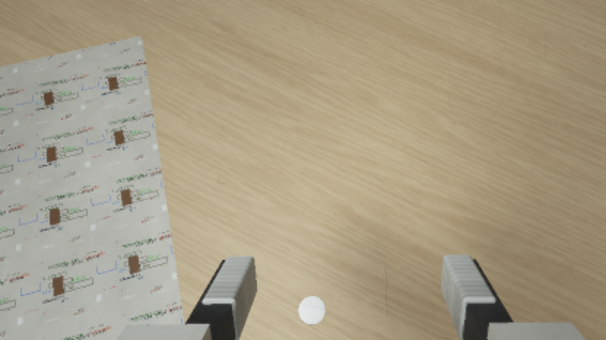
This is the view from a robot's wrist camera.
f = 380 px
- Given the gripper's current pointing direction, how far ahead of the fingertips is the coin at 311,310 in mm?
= 131
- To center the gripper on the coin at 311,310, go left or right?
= left
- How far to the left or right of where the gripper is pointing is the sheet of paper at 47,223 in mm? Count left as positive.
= 249
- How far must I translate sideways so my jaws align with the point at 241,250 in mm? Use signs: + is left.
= 87
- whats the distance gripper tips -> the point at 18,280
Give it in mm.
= 313
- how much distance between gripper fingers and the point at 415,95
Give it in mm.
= 262
